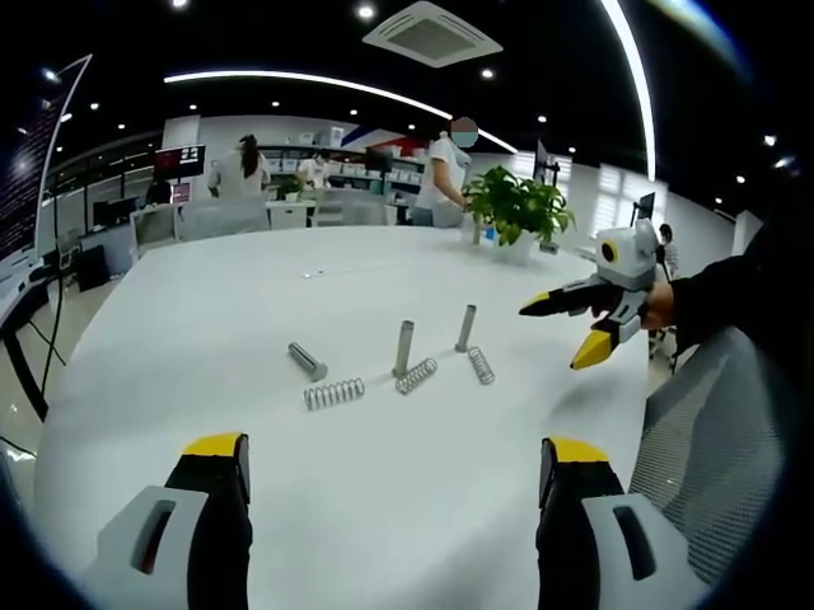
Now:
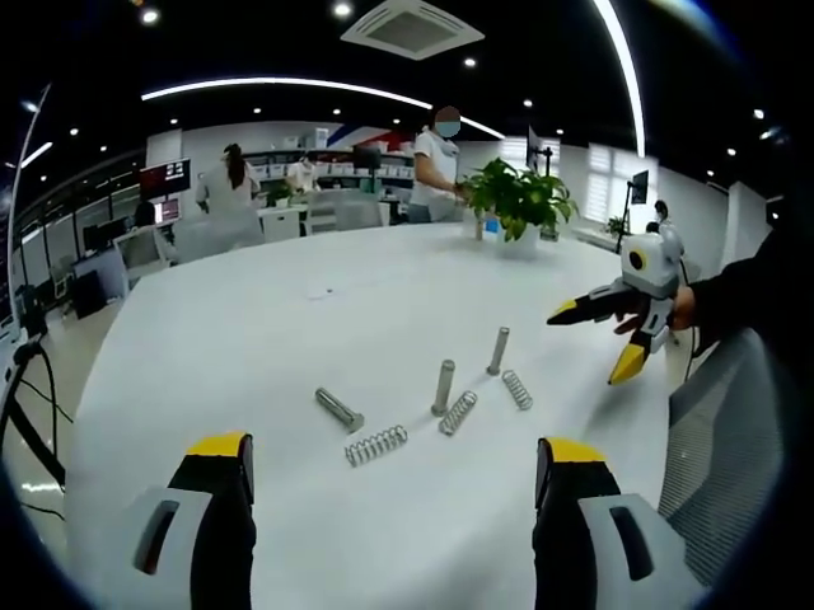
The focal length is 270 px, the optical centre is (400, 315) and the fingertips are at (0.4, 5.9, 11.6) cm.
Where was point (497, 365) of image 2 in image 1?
[465, 342]
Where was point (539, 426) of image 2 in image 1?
[499, 400]
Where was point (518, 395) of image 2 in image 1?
[479, 369]
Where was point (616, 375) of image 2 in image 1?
[578, 359]
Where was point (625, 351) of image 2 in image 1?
[589, 337]
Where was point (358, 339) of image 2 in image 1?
[338, 311]
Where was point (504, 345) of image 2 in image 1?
[471, 321]
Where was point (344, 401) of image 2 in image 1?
[311, 353]
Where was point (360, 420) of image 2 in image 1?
[323, 370]
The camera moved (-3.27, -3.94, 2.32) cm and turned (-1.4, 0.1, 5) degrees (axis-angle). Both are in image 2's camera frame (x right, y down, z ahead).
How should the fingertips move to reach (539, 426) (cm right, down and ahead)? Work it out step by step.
Same point in image 1: (499, 400)
Lens distortion: too large to triangulate
Depth by eye ≈ 22.2 cm
Right of the camera ≈ 13.6 cm
Down from the camera ≈ 10.8 cm
Offset = (right, down, depth) − fingertips = (13.6, 10.8, 22.2) − (0.4, 5.9, 11.6) = (13.2, 4.9, 10.6) cm
Between the fingers? no
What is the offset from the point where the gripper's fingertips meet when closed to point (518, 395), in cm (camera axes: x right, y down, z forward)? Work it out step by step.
Same point in image 1: (479, 369)
Lens distortion: too large to triangulate
Depth by eye ≈ 25.5 cm
Right of the camera ≈ 12.4 cm
Down from the camera ≈ 8.4 cm
Offset = (right, down, depth) − fingertips = (12.4, 8.4, 25.5) − (0.4, 5.9, 11.6) = (12.0, 2.5, 13.9) cm
Between the fingers? no
